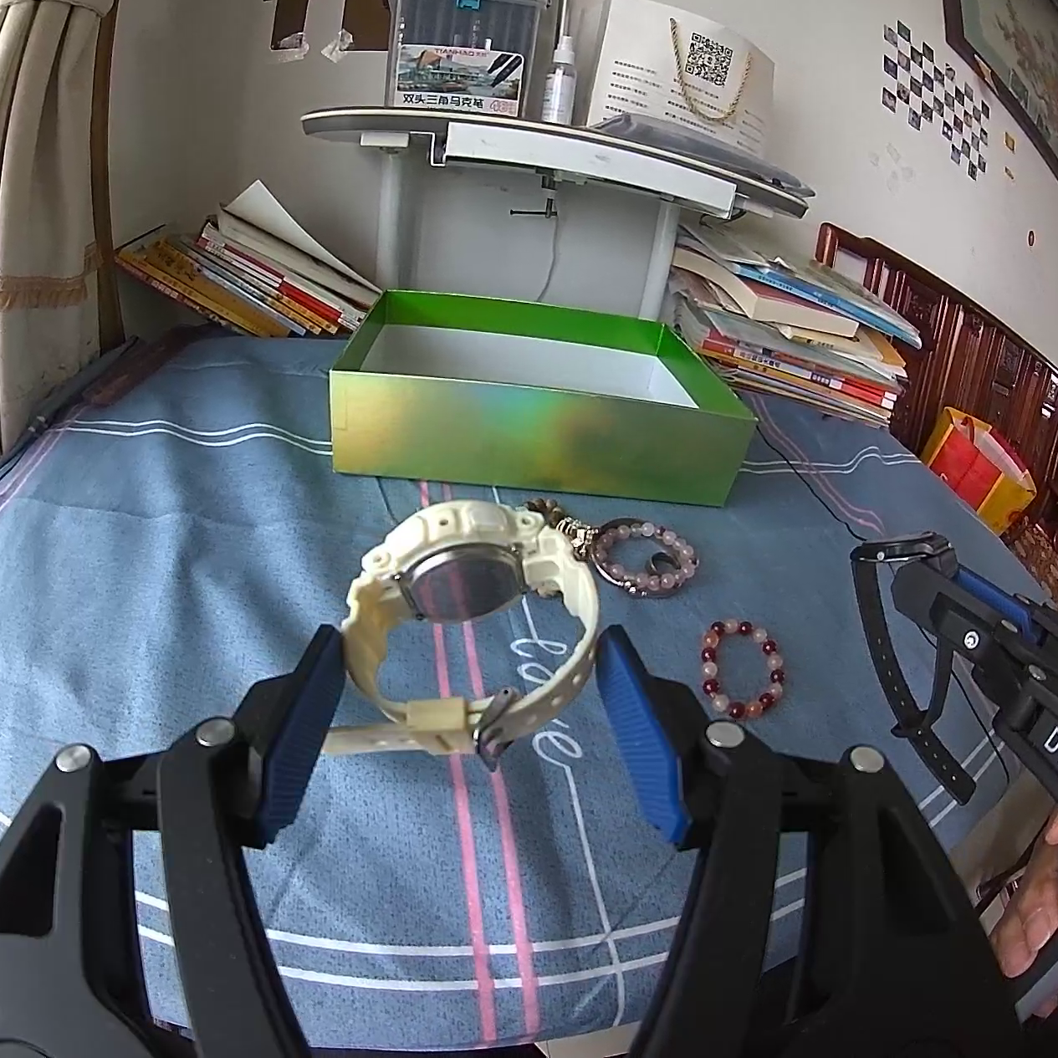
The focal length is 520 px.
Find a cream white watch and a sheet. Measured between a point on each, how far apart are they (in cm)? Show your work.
Cream white watch: at (461, 561), depth: about 12.5 cm
Sheet: at (159, 557), depth: about 24.8 cm
Gap across the image: about 17.0 cm
Depth gap = 24.8 - 12.5 = 12.3 cm
Straight-line distance = sqrt(gap across the image^2 + depth gap^2) = sqrt(17.0^2 + 12.3^2) = 21.0 cm
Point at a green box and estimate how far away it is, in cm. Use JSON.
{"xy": [447, 387], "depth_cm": 29.1}
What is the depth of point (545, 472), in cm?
32.5
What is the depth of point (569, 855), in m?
0.153
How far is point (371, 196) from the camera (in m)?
0.563
